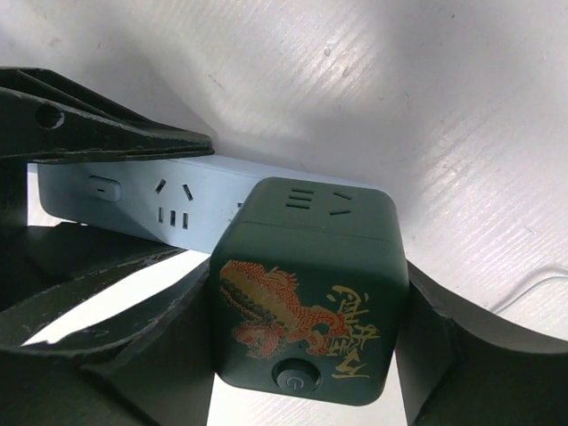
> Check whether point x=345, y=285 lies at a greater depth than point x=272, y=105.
no
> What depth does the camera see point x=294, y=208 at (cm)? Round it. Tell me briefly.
Maybe 12 centimetres.
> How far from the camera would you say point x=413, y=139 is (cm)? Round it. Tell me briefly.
Around 17 centimetres.
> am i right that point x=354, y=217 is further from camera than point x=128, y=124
no
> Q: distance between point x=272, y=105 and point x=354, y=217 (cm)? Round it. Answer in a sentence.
My estimate is 9 centimetres.
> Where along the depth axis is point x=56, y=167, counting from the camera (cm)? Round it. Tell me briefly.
About 18 centimetres from the camera.
